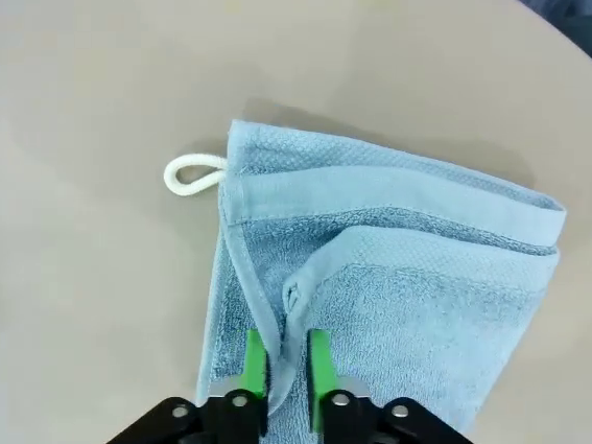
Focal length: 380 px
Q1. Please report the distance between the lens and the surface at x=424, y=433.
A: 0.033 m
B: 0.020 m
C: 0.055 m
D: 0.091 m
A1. D

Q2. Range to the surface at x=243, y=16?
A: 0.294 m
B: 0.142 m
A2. B

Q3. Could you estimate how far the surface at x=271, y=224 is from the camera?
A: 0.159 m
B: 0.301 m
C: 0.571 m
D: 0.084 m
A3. A

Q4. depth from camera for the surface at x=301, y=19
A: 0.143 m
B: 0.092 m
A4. A

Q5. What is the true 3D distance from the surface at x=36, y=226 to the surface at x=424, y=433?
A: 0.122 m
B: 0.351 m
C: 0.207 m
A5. C

